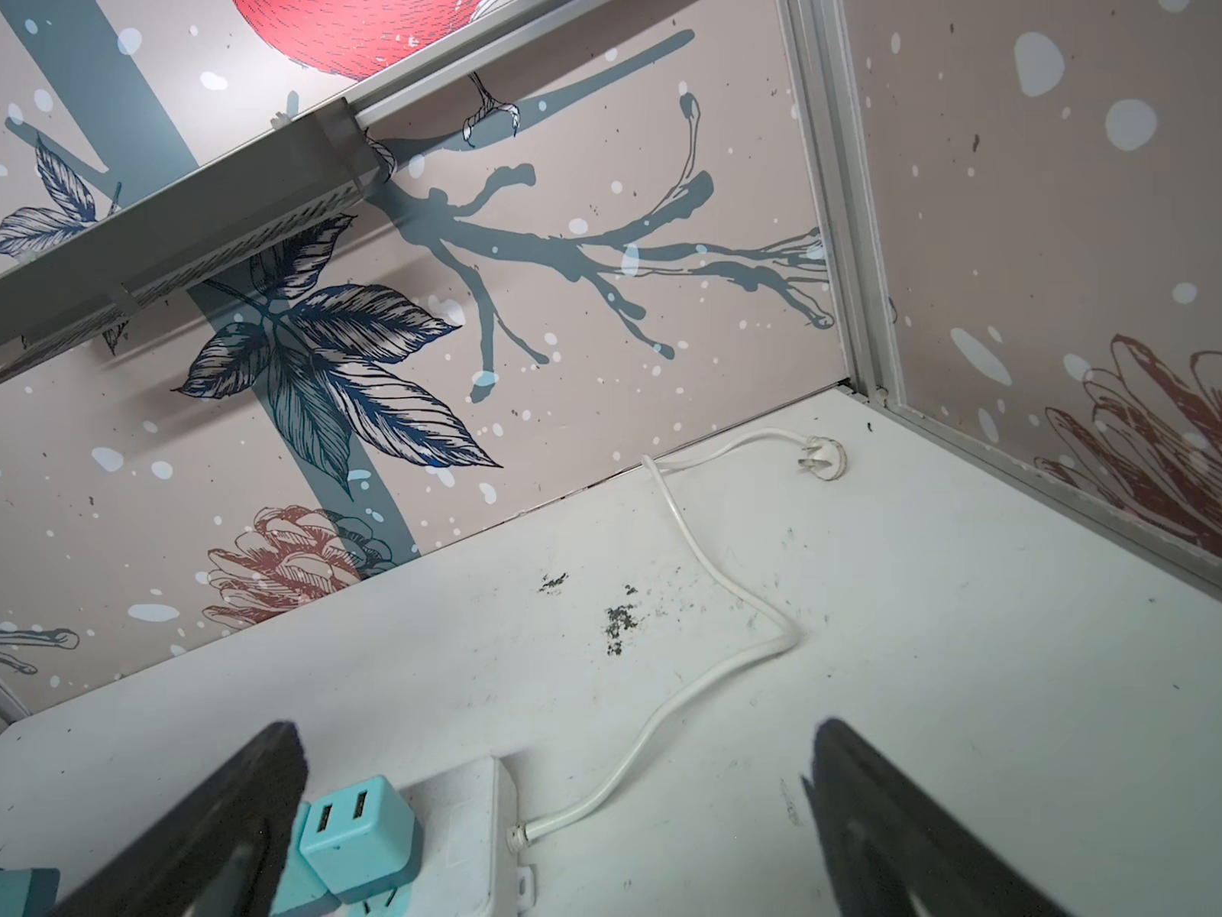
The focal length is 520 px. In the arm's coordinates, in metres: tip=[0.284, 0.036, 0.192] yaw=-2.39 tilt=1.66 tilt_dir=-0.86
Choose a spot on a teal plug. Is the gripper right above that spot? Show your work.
Teal plug: at (363, 832)
Going straight down, the gripper lands: below the picture
Gap right in the picture ≈ -0.140 m
Gap up in the picture ≈ 0.092 m
Picture right, in the arm's axes = (cos(yaw), sin(yaw)) = (cos(-2.39), sin(-2.39)) = (-0.731, -0.683)
Picture up, in the arm's axes = (-sin(yaw), cos(yaw)) = (0.683, -0.731)
Move = gap right × picture right + gap up × picture up = -0.140 × (-0.731, -0.683) + 0.092 × (0.683, -0.731) = (0.165, 0.028) m
Target = tip + move = (0.284, 0.036) + (0.165, 0.028) = (0.449, 0.064) m
Distance to move = √(0.165² + 0.028²) = 0.167 m
Lined up (within 0.02 m)? 0.167 ≥ 0.02, so no
